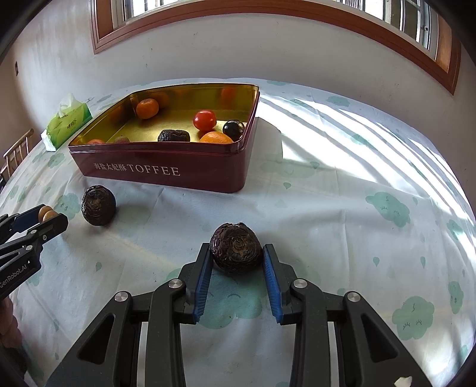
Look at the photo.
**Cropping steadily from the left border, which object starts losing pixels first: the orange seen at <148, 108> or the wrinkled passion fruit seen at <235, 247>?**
The orange

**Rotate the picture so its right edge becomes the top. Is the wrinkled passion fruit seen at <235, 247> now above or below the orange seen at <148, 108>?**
Above

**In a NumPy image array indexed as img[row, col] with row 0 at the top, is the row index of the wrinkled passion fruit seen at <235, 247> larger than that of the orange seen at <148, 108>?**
Yes

